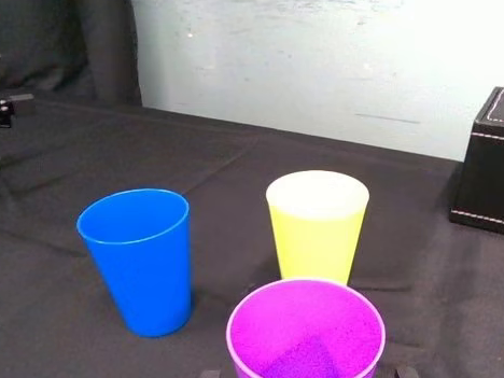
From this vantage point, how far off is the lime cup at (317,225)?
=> approx. 0.243 metres
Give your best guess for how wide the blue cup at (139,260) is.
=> approx. 0.054 metres
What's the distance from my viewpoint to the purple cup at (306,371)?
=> approx. 0.221 metres
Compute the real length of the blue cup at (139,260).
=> approx. 0.094 metres
